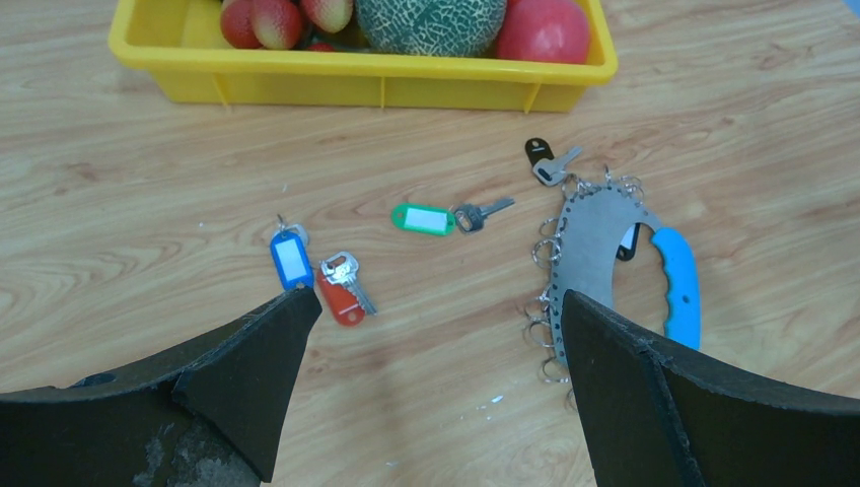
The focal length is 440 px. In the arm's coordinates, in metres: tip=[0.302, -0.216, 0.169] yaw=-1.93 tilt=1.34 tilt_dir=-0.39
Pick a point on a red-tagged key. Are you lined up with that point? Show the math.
Red-tagged key: at (348, 311)
Spot straight below the gripper: (408, 377)
Offset right in the image ~ -0.042 m
Offset up in the image ~ 0.042 m
Image right, in the arm's axes = (cos(yaw), sin(yaw)) = (cos(-1.93), sin(-1.93)) = (-0.352, -0.936)
Image up, in the arm's axes = (-sin(yaw), cos(yaw)) = (0.936, -0.352)
Move = offset right * image right + offset up * image up = -0.042 * (-0.352, -0.936) + 0.042 * (0.936, -0.352) = (0.054, 0.025) m
New position = tip + move = (0.302, -0.216) + (0.054, 0.025) = (0.356, -0.191) m
Distance to move = sqrt(0.054**2 + 0.025**2) = 0.060 m
Lined up (within 0.02 m)? 0.060 >= 0.02, so no
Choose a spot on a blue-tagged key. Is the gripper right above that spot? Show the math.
Blue-tagged key: at (288, 246)
Spot straight below the gripper: (408, 377)
Offset right in the image ~ -0.088 m
Offset up in the image ~ 0.088 m
Image right, in the arm's axes = (cos(yaw), sin(yaw)) = (cos(-1.93), sin(-1.93)) = (-0.352, -0.936)
Image up, in the arm's axes = (-sin(yaw), cos(yaw)) = (0.936, -0.352)
Move = offset right * image right + offset up * image up = -0.088 * (-0.352, -0.936) + 0.088 * (0.936, -0.352) = (0.113, 0.051) m
New position = tip + move = (0.302, -0.216) + (0.113, 0.051) = (0.415, -0.165) m
Distance to move = sqrt(0.113**2 + 0.051**2) = 0.124 m
Lined up (within 0.02 m)? 0.124 >= 0.02, so no
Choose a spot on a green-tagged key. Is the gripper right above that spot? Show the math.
Green-tagged key: at (422, 218)
Spot straight below the gripper: (408, 377)
Offset right in the image ~ 0.007 m
Offset up in the image ~ 0.117 m
Image right, in the arm's axes = (cos(yaw), sin(yaw)) = (cos(-1.93), sin(-1.93)) = (-0.352, -0.936)
Image up, in the arm's axes = (-sin(yaw), cos(yaw)) = (0.936, -0.352)
Move = offset right * image right + offset up * image up = 0.007 * (-0.352, -0.936) + 0.117 * (0.936, -0.352) = (0.107, -0.048) m
New position = tip + move = (0.302, -0.216) + (0.107, -0.048) = (0.409, -0.264) m
Distance to move = sqrt(0.107**2 + (-0.048)**2) = 0.117 m
Lined up (within 0.02 m)? 0.117 >= 0.02, so no
